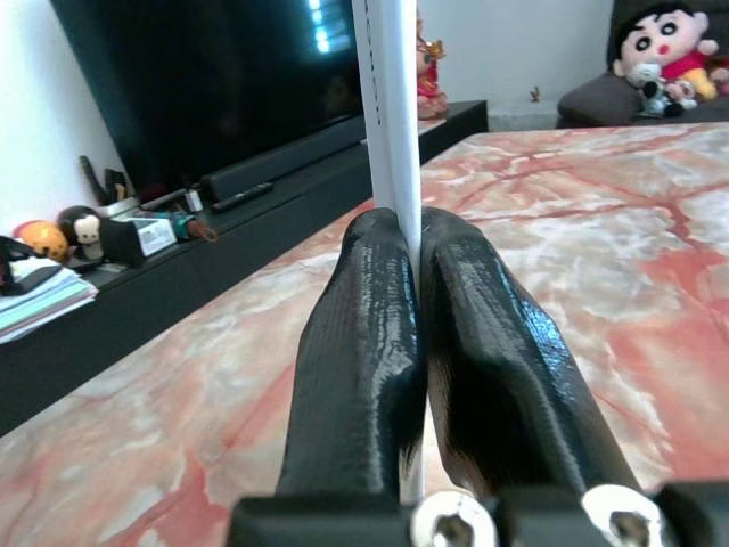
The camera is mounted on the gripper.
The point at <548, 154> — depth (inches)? 25.3 in
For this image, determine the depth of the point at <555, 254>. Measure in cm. 39.3 cm
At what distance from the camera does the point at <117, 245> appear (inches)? 41.4 in
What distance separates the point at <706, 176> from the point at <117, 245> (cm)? 107.7 cm
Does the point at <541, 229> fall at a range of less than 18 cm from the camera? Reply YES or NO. NO
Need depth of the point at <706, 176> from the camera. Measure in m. 0.471 m
